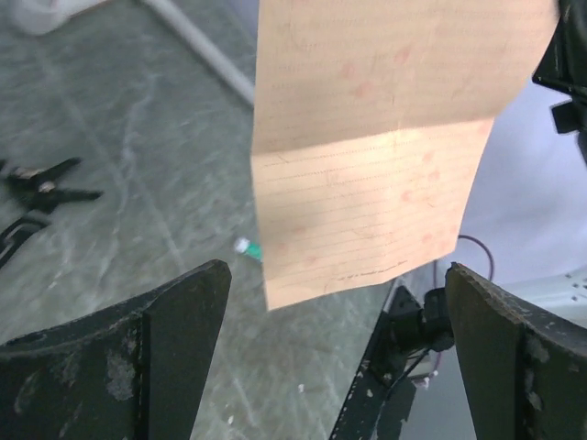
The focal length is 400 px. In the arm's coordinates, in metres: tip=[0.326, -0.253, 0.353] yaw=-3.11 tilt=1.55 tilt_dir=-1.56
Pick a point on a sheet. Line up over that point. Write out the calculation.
Sheet: at (376, 148)
Where the gripper would land: (79, 408)
Error right in the picture ≈ 0.013 m
Error up in the picture ≈ 0.069 m
Picture right, in the arm's axes = (cos(yaw), sin(yaw)) = (cos(-3.11), sin(-3.11)) = (-1.000, -0.032)
Picture up, in the arm's axes = (-sin(yaw), cos(yaw)) = (0.032, -1.000)
Move = error right × picture right + error up × picture up = 0.013 × (-1.000, -0.032) + 0.069 × (0.032, -1.000) = (-0.011, -0.069) m
New position = tip + move = (0.326, -0.253) + (-0.011, -0.069) = (0.315, -0.322) m
Distance to move = √((-0.011)² + (-0.069)²) = 0.070 m
Lined up to begin with (within 0.02 m)? 0.070 ≥ 0.02, so no
